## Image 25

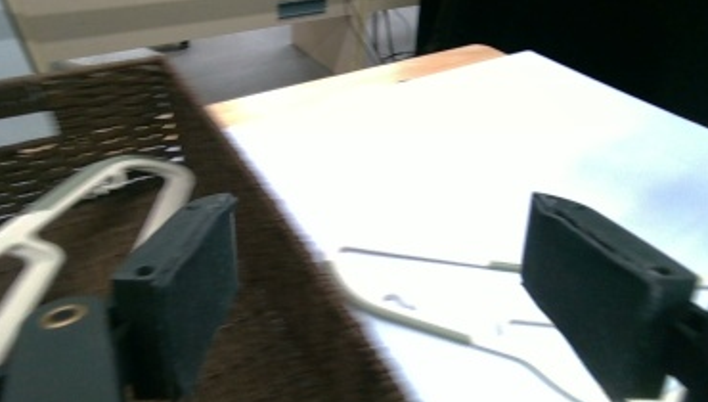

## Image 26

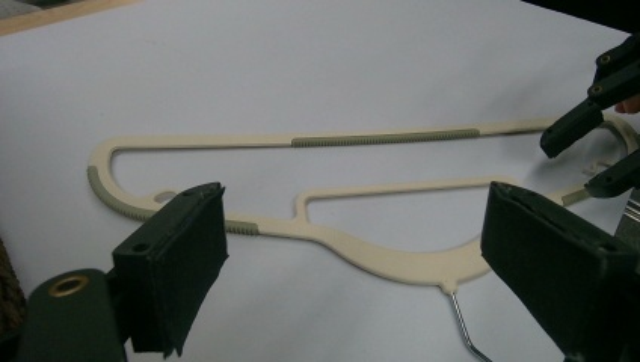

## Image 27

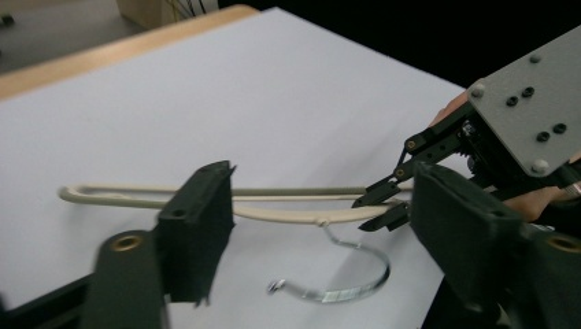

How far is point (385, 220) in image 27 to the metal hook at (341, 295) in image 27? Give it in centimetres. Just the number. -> 7.7
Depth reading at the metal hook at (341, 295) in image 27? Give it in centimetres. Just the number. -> 24.5
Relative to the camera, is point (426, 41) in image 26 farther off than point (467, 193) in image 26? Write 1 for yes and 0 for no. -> 1
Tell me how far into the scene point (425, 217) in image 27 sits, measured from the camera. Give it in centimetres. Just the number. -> 9.1
